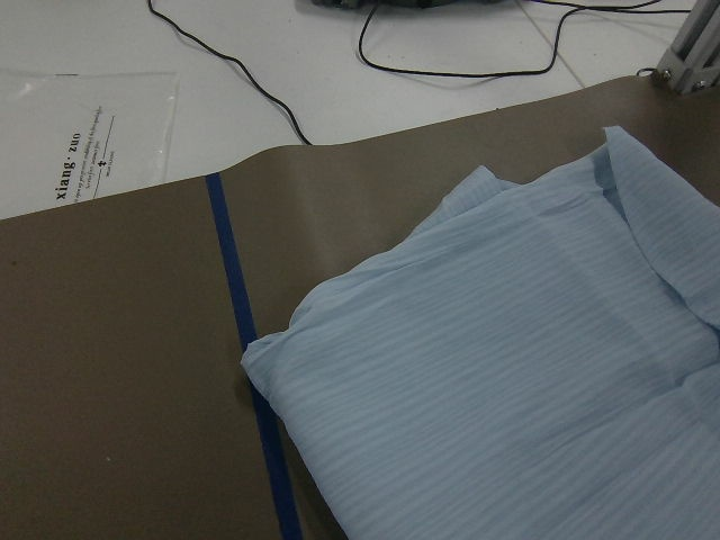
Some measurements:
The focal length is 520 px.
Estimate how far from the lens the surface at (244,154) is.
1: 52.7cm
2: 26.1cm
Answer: 1
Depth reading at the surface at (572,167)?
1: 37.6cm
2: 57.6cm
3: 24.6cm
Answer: 1
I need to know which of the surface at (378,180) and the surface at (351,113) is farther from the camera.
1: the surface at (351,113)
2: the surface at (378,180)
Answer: 1
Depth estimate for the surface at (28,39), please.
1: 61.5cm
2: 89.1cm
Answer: 1
